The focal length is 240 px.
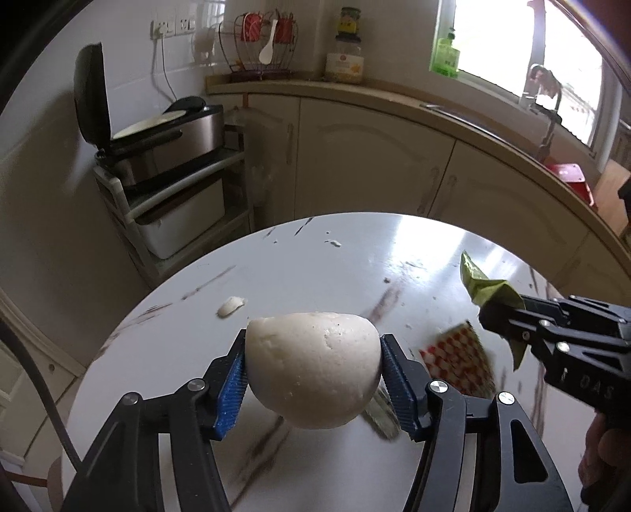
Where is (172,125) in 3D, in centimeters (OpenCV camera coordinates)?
(-31.3, -32.9, 42.0)

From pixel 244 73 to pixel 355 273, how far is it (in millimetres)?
847

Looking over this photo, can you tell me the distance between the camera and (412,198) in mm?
541

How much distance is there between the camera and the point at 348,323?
3.97 inches

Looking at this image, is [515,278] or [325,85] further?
[325,85]

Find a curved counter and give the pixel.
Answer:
(394,98)

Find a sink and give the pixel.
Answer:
(453,112)

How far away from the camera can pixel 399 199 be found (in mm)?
561

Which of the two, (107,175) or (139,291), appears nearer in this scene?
(107,175)

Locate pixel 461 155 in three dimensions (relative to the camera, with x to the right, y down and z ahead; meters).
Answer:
(0.302, -0.245, 0.413)

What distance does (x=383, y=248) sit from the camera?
0.664 ft

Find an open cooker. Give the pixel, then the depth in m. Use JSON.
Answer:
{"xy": [157, 133], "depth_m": 0.400}

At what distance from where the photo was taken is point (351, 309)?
159mm

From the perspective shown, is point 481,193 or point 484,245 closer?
point 484,245

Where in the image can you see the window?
(524, 43)

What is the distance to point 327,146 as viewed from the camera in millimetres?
572

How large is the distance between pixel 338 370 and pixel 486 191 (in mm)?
535

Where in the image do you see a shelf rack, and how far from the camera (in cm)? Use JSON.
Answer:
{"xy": [177, 205], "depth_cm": 56.7}

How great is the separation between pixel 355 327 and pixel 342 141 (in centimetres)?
56.3

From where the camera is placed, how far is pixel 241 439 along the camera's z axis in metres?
0.100

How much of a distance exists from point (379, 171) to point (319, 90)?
0.251 meters

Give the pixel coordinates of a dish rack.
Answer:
(262, 43)

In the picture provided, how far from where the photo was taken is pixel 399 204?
0.569m
